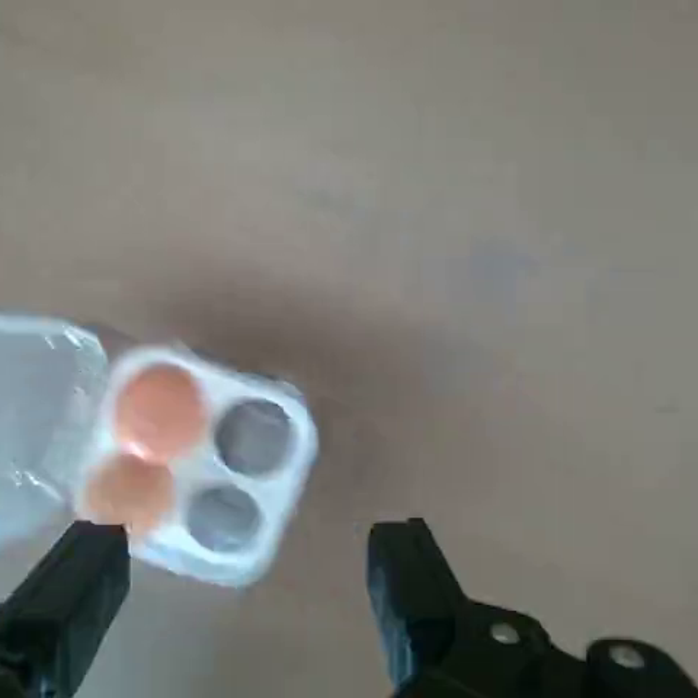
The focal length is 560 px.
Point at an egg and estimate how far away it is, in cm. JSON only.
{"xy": [159, 406], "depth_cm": 24.2}
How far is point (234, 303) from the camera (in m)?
0.287
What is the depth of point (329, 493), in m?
0.303
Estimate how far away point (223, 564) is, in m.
0.282
